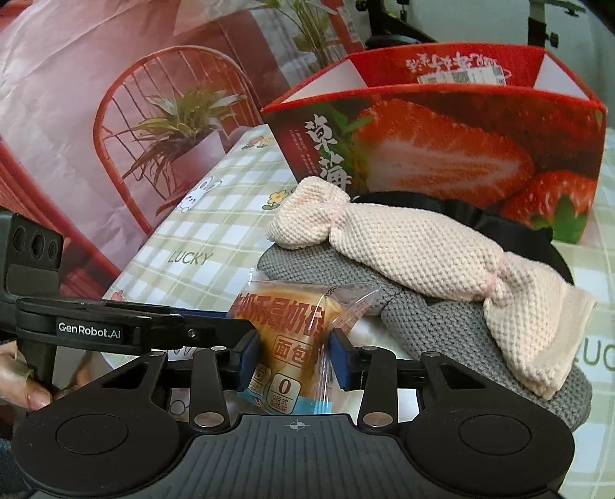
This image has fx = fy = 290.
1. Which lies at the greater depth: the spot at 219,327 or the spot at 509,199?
spot at 509,199
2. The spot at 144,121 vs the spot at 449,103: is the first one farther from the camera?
Yep
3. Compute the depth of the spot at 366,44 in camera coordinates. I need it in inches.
32.4
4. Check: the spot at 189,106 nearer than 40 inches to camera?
Yep
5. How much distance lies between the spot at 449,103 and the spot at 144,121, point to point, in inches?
22.8
